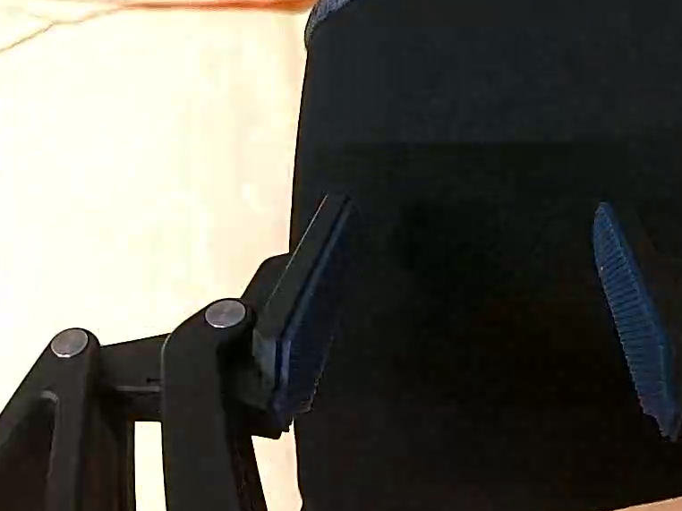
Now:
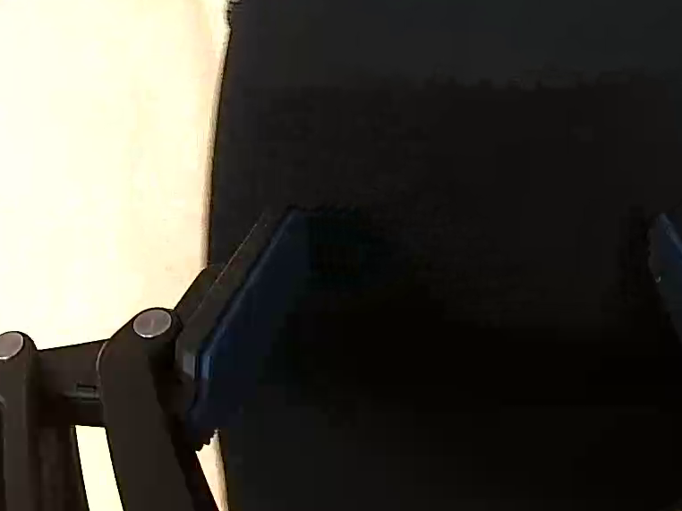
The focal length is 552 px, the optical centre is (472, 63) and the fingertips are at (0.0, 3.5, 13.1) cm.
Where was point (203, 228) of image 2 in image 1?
[288, 234]
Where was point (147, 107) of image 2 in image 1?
[234, 121]
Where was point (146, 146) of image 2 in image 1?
[233, 158]
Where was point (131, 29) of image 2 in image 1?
[220, 51]
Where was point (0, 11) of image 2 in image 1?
[93, 31]
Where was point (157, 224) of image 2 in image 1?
[243, 231]
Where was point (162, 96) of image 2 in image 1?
[247, 112]
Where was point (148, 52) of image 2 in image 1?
[235, 72]
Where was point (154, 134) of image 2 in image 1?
[240, 147]
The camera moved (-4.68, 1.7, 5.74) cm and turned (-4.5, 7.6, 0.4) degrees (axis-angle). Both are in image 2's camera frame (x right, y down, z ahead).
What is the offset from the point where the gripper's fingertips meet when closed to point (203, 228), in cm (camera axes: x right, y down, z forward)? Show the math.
Same point in image 1: (288, 234)
Lens distortion: too large to triangulate
Depth ≈ 15.9 cm
Right of the camera ≈ -8.8 cm
Down from the camera ≈ 5.4 cm
From the fingertips = (right, down, depth) − fingertips = (-8.8, 5.4, 15.9) − (0.0, 3.5, 13.1) = (-8.8, 1.9, 2.8) cm
Between the fingers? no
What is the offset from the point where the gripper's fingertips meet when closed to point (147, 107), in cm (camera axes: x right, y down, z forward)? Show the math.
Same point in image 1: (234, 121)
Lens distortion: too large to triangulate
Depth ≈ 19.5 cm
Right of the camera ≈ -13.2 cm
Down from the camera ≈ 1.8 cm
From the fingertips = (right, down, depth) − fingertips = (-13.2, 1.8, 19.5) − (0.0, 3.5, 13.1) = (-13.2, -1.7, 6.4) cm
Between the fingers? no
